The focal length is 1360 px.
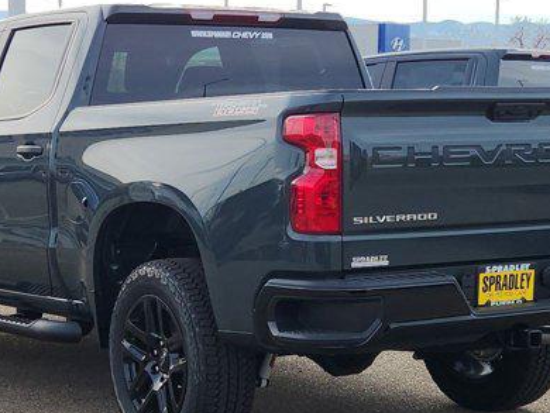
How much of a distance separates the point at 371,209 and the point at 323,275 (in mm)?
310

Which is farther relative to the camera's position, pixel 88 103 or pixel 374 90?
pixel 88 103

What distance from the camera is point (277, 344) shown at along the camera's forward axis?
515cm

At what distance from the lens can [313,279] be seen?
5.07 m

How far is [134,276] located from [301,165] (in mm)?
1162

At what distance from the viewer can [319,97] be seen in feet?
16.7

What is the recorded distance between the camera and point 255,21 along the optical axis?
704cm

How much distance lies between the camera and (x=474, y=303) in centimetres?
538

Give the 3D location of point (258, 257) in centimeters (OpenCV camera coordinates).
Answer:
(-6, 19, 520)

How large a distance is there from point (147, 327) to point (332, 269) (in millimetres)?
1181

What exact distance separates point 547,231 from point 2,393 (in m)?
3.12

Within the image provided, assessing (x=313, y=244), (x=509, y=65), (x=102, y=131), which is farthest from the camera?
(x=509, y=65)

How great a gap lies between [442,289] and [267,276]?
2.20 feet

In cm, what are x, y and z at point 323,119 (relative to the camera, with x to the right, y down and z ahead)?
(18, -33, 508)

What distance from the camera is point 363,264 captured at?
16.7 feet

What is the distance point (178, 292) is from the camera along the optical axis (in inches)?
221

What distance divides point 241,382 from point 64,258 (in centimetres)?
129

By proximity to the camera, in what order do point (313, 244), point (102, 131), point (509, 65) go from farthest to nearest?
point (509, 65), point (102, 131), point (313, 244)

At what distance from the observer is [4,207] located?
6816mm

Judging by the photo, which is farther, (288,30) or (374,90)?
(288,30)

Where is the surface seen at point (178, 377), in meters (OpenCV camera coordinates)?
(-0.41, 0.73, 5.79)

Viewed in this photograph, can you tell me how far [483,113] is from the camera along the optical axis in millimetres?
5432

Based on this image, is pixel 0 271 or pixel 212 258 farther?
pixel 0 271
